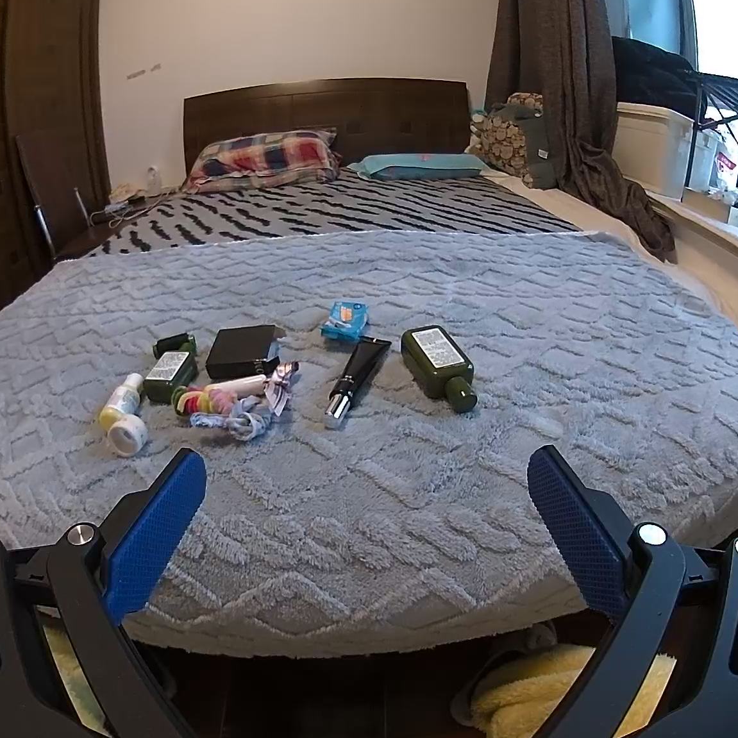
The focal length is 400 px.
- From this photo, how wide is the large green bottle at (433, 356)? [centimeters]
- 5.1 cm, roughly.
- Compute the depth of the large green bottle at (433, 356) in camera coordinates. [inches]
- 14.5 in.
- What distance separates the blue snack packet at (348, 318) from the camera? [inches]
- Around 18.8 in.
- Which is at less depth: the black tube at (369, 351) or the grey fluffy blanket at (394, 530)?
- That's the grey fluffy blanket.
